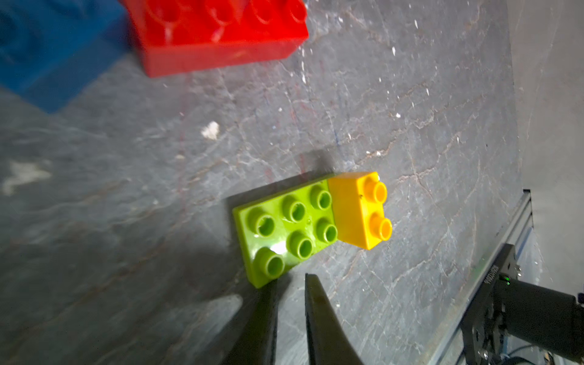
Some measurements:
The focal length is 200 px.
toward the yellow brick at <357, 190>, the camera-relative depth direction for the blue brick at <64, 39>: farther
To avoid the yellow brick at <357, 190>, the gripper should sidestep left.
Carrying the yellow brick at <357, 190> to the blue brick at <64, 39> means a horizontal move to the left in the frame.
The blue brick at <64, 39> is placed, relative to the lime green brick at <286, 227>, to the left in this shot.
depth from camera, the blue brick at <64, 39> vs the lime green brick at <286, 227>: closer
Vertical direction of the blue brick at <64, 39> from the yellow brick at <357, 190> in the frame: up
